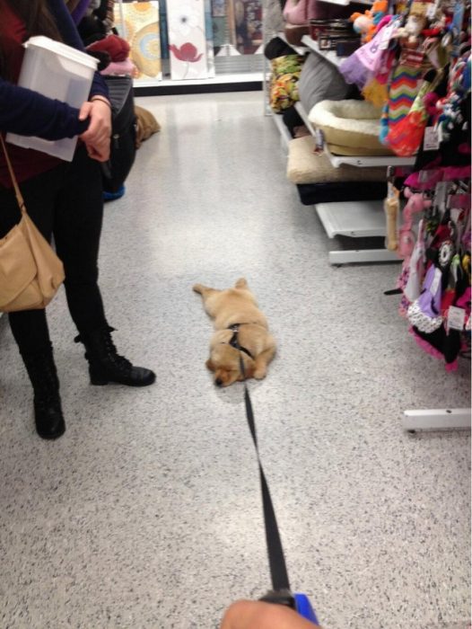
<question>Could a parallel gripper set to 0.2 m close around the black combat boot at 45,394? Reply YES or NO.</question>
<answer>YES</answer>
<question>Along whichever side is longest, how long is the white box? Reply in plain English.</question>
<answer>Taking its longest dimension, the white box measures about 0.3 m.</answer>
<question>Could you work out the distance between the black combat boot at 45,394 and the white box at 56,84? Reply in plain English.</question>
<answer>The real-world distance between the black combat boot at 45,394 and the white box at 56,84 is approximately 1.1 m.</answer>
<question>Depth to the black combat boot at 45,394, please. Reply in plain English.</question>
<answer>The black combat boot at 45,394 has a depth from the camera of 3.1 m.</answer>
